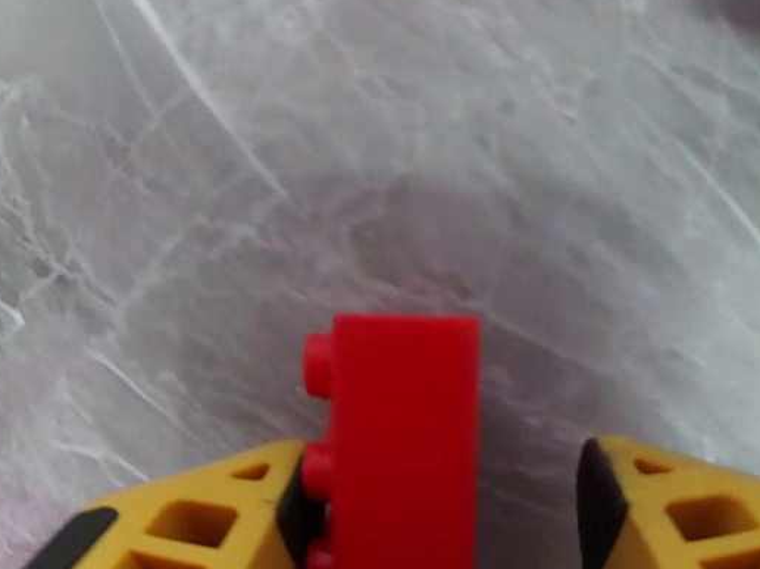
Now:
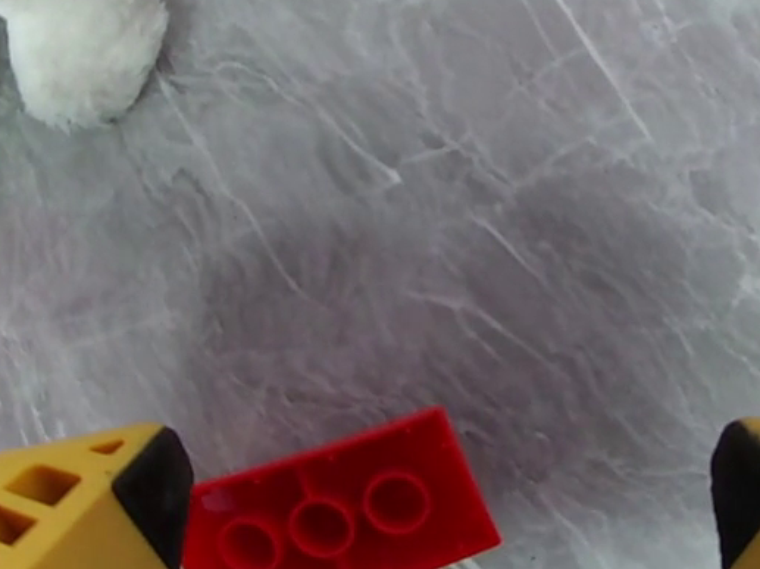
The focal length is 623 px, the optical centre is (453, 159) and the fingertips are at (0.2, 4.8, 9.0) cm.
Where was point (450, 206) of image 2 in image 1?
[68, 343]
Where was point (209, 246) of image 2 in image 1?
out of view
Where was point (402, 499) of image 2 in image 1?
out of view
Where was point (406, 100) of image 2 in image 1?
[15, 224]
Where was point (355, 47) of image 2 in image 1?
out of view
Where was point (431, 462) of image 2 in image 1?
out of view
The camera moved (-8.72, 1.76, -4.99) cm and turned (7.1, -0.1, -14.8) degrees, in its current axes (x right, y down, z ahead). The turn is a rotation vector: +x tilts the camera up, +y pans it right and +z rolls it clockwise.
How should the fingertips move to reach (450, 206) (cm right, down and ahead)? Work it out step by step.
In image 1: (68, 343)
Lens distortion: too large to triangulate
Estimated depth ≈ 15.0 cm
Right of the camera = (x − centre x) × depth / focal length = (450 − 453) × 15.0 / 623 = -0.1 cm
Down from the camera = (y − centre y) × depth / focal length = (206 − 159) × 15.0 / 623 = 1.1 cm
Offset = (right, down, depth) − fingertips = (-0.1, 1.1, 15.0) − (0.2, 4.8, 9.0) = (-0.3, -3.7, 6.0) cm
If I closed now, would that point be between the fingertips? no
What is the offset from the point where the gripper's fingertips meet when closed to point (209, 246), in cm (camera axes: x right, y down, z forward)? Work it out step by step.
In image 1: out of view, so can't triangulate
Estimated depth ≈ 14.1 cm
Right of the camera ≈ -5.9 cm
Down from the camera ≈ 2.1 cm
Offset = (right, down, depth) − fingertips = (-5.9, 2.1, 14.1) − (0.2, 4.8, 9.0) = (-6.1, -2.7, 5.1) cm
If I closed now, would that point be between the fingertips? no
